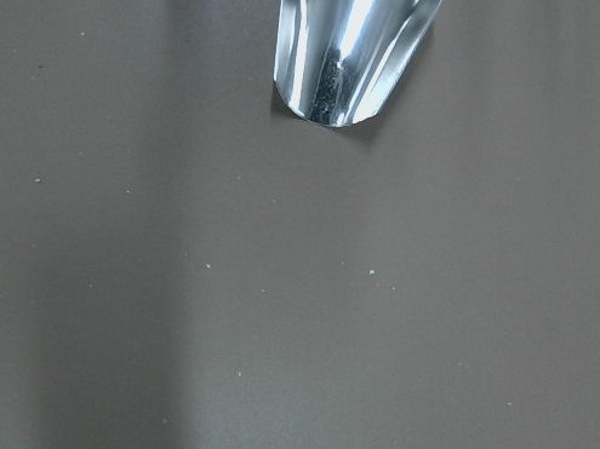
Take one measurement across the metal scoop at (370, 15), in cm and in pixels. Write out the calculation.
Physical size ~ 9.2 cm
Edge pixels: (281, 4), (431, 24)
Apparent size = sqrt((431 - 281)**2 + (24 - 4)**2) = 151 px
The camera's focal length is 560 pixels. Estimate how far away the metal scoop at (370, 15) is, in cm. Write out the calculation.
Distance from the camera = focal length * physical size / apparent size = 560 * 9.2 / 151 = 34.1 cm
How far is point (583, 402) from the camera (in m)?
0.361
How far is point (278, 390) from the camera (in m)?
0.351
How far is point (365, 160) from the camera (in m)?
0.361
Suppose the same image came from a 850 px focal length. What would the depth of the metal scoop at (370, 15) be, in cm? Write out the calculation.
Distance from the camera = focal length * physical size / apparent size = 850 * 9.2 / 151 = 51.8 cm
